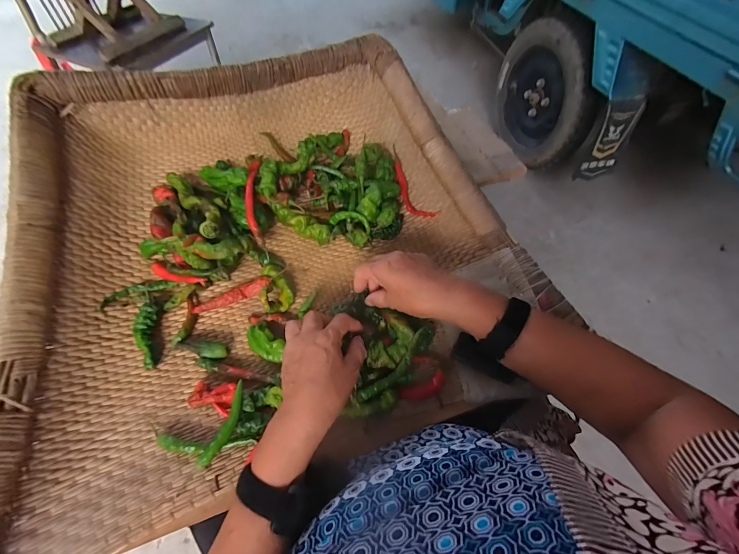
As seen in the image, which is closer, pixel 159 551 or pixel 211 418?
pixel 211 418

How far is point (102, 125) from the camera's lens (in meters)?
0.525

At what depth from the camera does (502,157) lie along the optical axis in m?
0.665

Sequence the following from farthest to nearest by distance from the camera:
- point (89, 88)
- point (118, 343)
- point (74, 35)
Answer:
point (74, 35) → point (89, 88) → point (118, 343)

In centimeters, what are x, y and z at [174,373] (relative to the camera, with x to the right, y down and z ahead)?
(-23.7, 11.8, 41.2)

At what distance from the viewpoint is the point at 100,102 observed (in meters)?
0.507

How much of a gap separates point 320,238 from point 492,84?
1543mm

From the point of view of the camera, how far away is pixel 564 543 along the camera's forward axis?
0.632 feet

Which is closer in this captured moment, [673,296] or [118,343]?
[118,343]

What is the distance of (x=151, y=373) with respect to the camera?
408mm

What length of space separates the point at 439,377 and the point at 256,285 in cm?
26.8

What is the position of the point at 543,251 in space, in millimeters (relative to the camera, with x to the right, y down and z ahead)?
(575, -85, 1118)

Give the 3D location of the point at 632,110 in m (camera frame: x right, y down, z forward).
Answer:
(0.720, -0.457, 0.928)

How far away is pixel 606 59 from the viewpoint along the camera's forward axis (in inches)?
34.74

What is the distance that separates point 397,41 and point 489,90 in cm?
88.0

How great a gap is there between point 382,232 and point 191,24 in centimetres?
108.6

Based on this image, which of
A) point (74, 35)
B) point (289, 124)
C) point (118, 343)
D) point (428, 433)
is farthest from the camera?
point (74, 35)

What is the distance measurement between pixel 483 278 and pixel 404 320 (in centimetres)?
14.4

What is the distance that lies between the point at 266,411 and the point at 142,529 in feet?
0.442

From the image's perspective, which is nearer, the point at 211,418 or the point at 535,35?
the point at 211,418

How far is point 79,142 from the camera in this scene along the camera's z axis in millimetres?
495

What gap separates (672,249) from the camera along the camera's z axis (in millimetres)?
1175

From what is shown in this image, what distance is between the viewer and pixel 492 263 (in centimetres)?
47.2
